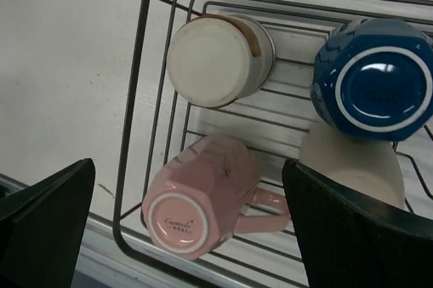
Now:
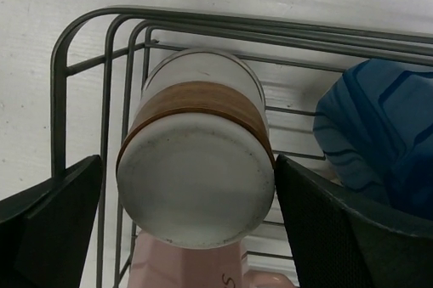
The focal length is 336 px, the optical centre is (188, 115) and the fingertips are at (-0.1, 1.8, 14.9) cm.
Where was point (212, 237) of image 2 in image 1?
[213, 94]
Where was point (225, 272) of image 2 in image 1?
[232, 160]
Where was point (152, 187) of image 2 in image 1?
[182, 60]
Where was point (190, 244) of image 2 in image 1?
[202, 101]
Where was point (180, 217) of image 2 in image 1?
[196, 80]
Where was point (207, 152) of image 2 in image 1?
[212, 36]
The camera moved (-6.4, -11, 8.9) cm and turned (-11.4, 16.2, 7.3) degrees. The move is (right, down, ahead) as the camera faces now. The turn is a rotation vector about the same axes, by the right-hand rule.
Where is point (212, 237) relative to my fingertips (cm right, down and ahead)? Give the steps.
Same point in image 1: (213, 94)
Lens distortion: small
Corrected for the turn = (213, 94) rotated by (11.4, -16.2, -7.3) degrees = (109, 27)
Shift in y = 27 - 237 = -210 px
Pixels from centre = 27 - 115 = -88 px
Depth = (focal length * move down - pixels from centre * move ahead) / shift = (336 * (-11) - (-88) * 8.9) / (-210) = (-3696 - (-783.2)) / (-210) = -2912.8 / (-210) = 13.9 cm
Right of the camera = (x - centre x) * depth / focal length = (212 - 188) * 13.9 / 336 = 1.0 cm
Down from the camera = (y - centre y) * depth / focal length = (237 - 115) * 13.9 / 336 = 5.0 cm
Offset = (right, down, depth) - fingertips = (1.0, 5.0, 13.9) - (-0.1, 1.8, 14.9) = (1.1, 3.2, -1.0) cm
Would the fingertips close on that exact spot? maybe
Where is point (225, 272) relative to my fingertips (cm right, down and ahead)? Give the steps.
Same point in image 1: (232, 160)
Lens distortion: small
Corrected for the turn = (232, 160) rotated by (11.4, -16.2, -7.3) degrees = (137, 93)
Shift in y = 93 - 272 = -179 px
Pixels from centre = 93 - 115 = -22 px
Depth = (focal length * move down - pixels from centre * move ahead) / shift = (336 * (-11) - (-22) * 8.9) / (-179) = (-3696 - (-195.8)) / (-179) = -3500.2 / (-179) = 19.6 cm
Right of the camera = (x - centre x) * depth / focal length = (225 - 188) * 19.6 / 336 = 2.2 cm
Down from the camera = (y - centre y) * depth / focal length = (272 - 115) * 19.6 / 336 = 9.2 cm
Offset = (right, down, depth) - fingertips = (2.2, 9.2, 19.6) - (-0.1, 1.8, 14.9) = (2.3, 7.4, 4.7) cm
Would the fingertips close on that exact spot? no
